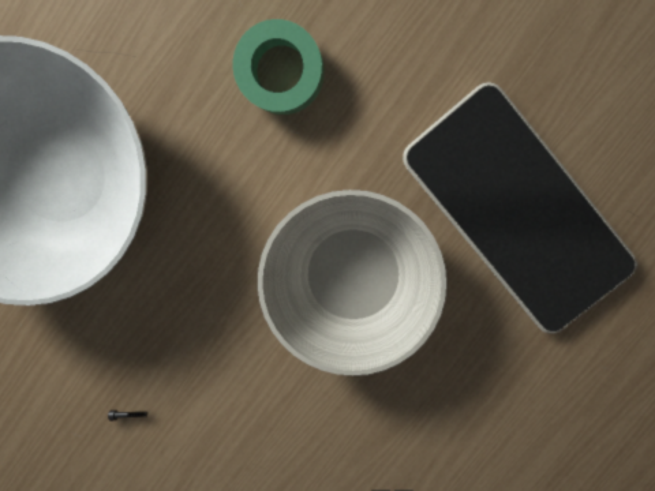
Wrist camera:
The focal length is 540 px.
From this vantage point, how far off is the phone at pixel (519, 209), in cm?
34.0 centimeters
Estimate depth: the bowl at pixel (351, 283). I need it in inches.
14.1 inches
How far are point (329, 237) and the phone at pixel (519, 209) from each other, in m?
0.123 meters
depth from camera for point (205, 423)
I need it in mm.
385 millimeters
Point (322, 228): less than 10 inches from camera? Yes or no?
no
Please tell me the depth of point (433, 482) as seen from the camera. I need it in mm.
377 millimeters
